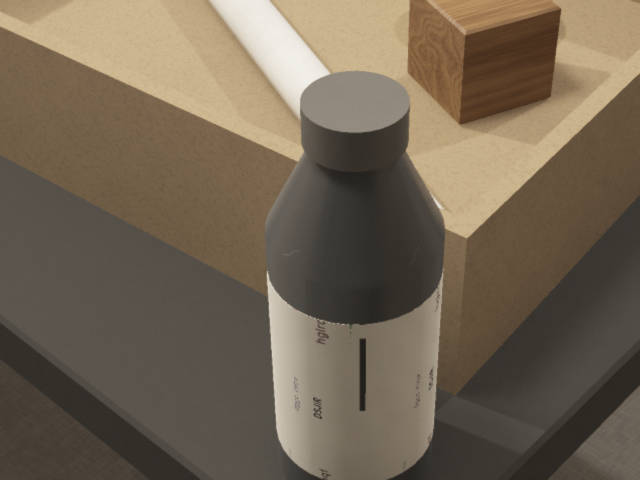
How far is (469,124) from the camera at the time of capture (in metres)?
0.572

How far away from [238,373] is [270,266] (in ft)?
0.350

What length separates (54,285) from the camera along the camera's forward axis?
0.497 meters

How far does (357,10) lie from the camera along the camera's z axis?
654 millimetres

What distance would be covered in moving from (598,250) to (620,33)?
0.171 meters

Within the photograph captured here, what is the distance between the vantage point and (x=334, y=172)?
335mm

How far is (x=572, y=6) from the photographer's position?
0.653m

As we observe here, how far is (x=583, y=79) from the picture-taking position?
59.9 centimetres

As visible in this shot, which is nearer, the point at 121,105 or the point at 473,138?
the point at 121,105

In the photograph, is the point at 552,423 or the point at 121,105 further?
the point at 121,105

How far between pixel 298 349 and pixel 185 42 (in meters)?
0.304

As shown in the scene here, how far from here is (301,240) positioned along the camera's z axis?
0.345m

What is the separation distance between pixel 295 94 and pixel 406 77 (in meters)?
0.071

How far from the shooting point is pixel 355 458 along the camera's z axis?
1.279ft

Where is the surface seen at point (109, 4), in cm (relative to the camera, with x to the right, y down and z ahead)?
(-11.4, -12.7, 66.4)

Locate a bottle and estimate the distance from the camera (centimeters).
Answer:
(355,289), 34.3 centimeters

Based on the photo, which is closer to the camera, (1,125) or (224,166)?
(224,166)

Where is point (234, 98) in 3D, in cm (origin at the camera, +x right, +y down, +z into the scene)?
(-4.1, -6.8, 59.2)
